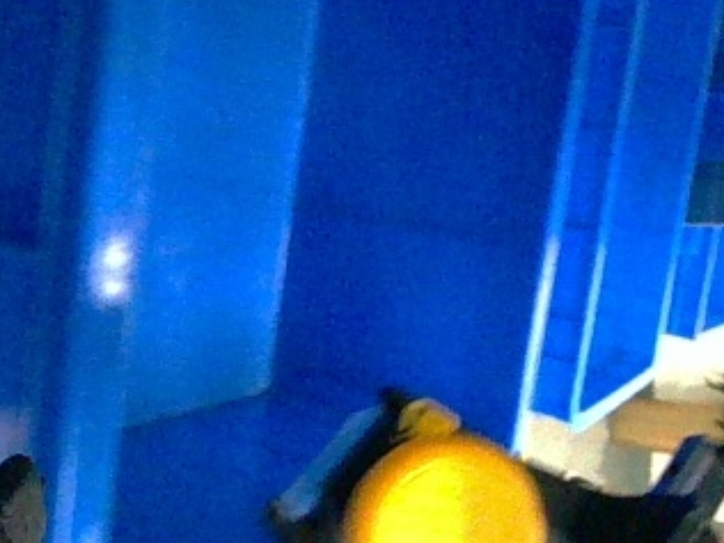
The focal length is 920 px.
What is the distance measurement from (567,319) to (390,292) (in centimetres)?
20.0

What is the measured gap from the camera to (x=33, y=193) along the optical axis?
214 millimetres

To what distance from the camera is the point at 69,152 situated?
0.667ft

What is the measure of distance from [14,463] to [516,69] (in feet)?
1.40

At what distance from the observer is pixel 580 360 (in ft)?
2.23

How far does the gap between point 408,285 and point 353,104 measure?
0.11 meters

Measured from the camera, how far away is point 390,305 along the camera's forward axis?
0.54 meters

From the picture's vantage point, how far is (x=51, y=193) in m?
0.21

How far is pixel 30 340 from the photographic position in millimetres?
213

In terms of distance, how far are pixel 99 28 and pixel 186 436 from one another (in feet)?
1.01

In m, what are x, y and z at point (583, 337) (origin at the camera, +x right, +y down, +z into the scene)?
(0.161, 0.049, 0.675)

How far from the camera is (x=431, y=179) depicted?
0.52 metres

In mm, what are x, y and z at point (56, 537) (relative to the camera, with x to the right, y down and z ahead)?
(-71, 62, 209)

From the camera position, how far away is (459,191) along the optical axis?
1.669 ft

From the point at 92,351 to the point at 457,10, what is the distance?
34.8 cm

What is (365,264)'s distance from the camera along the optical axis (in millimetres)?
539

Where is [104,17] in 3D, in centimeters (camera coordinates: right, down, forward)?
(-5.6, -5.6, 19.8)

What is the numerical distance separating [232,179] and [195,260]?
0.05 metres
